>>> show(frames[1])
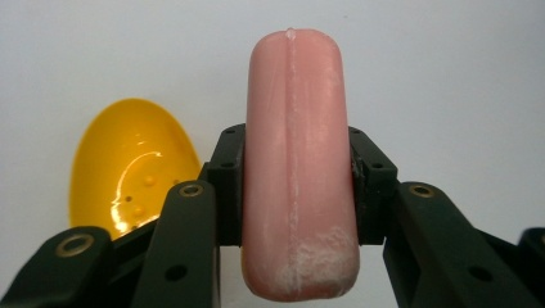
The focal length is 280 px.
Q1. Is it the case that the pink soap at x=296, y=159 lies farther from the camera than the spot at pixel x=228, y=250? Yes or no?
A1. No.

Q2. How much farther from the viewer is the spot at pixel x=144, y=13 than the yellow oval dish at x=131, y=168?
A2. ~8.7 centimeters.

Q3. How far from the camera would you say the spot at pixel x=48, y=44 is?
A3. ~24.3 centimeters.

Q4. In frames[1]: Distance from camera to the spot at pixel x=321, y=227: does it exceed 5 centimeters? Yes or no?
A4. Yes.

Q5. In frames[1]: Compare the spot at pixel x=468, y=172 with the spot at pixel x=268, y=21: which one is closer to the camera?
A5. The spot at pixel x=468, y=172.

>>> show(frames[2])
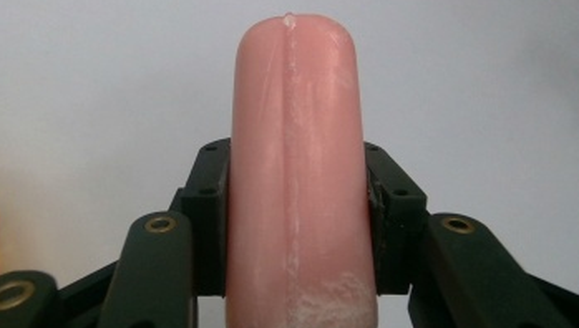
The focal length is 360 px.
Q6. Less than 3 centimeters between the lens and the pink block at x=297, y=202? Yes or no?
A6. No.

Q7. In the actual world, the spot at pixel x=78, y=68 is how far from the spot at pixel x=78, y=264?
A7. ~13.4 centimeters.

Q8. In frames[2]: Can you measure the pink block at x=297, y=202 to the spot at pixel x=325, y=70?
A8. ~3.5 centimeters.

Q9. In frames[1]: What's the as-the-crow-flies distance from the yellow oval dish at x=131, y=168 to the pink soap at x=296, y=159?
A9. ~14.6 centimeters.

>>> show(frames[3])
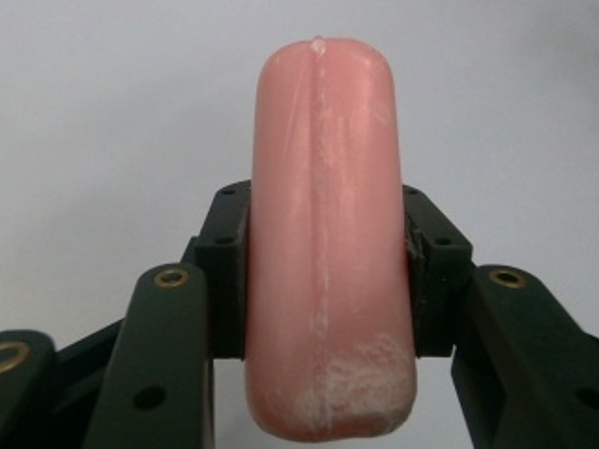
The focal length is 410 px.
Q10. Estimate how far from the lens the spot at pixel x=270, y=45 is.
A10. ~24.9 centimeters.

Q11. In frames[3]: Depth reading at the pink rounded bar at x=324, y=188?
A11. ~8.4 centimeters.

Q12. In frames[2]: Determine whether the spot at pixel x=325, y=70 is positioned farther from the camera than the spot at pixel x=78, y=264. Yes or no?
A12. No.

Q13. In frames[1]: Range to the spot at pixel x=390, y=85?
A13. ~28.3 centimeters.

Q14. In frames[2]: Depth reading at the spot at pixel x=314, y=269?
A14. ~7.6 centimeters.

